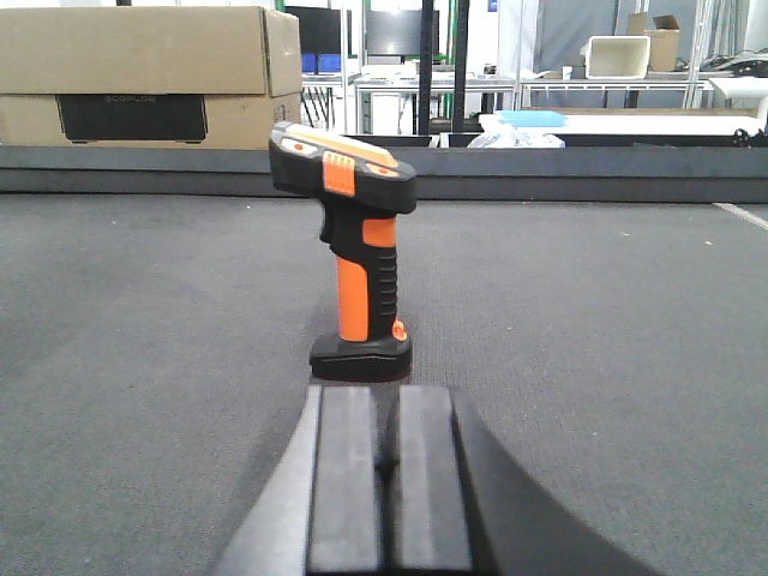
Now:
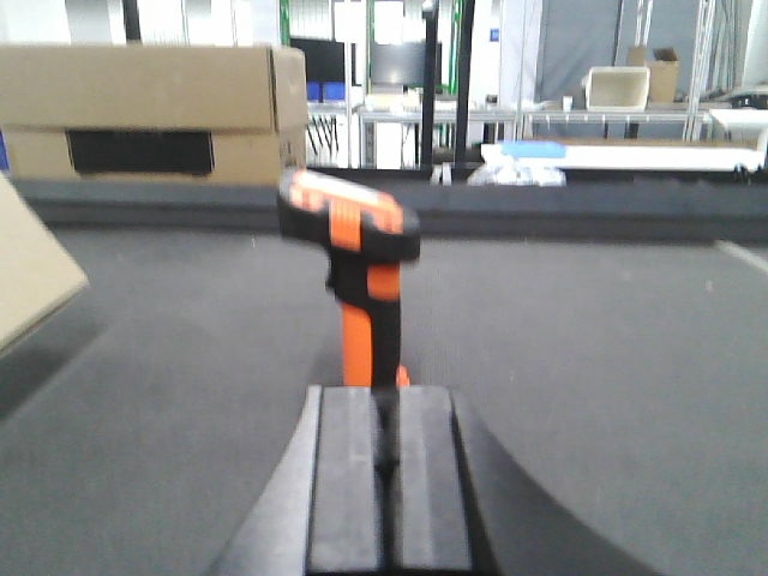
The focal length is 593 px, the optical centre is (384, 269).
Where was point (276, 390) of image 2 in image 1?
[272, 344]
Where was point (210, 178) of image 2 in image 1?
[203, 143]
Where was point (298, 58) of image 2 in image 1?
[291, 20]
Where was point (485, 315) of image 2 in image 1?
[482, 272]
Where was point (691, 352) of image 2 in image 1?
[690, 304]
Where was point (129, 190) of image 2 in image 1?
[121, 155]
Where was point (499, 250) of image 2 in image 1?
[497, 211]
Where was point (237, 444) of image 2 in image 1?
[233, 394]
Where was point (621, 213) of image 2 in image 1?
[620, 173]
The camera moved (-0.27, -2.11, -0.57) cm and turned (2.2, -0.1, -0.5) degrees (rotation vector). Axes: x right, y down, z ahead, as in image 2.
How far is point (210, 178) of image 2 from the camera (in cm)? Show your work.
Match in image 1: (203, 143)
Lens distortion: small
Corrected for the turn = (203, 143) rotated by (-2.2, 0.1, 0.5) degrees = (206, 165)
Shift in y = 165 - 178 = -13 px
Pixels from centre = 165 - 269 = -104 px
Depth = (focal length * move down - pixels from centre * move ahead) / shift = (593 * (-2.11) - (-104) * (-0.57)) / (-13) = (-1251.23 - 59.28) / (-13) = -1310.51 / (-13) = 100.8 cm
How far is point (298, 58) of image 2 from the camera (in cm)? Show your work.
Match in image 1: (291, 20)
Lens distortion: small
Corrected for the turn = (291, 20) rotated by (-2.2, 0.1, 0.5) degrees = (296, 46)
Shift in y = 46 - 58 = -12 px
Pixels from centre = 46 - 269 = -223 px
Depth = (focal length * move down - pixels from centre * move ahead) / shift = (593 * (-2.11) - (-223) * (-0.57)) / (-12) = (-1251.23 - 127.11) / (-12) = -1378.34 / (-12) = 114.9 cm
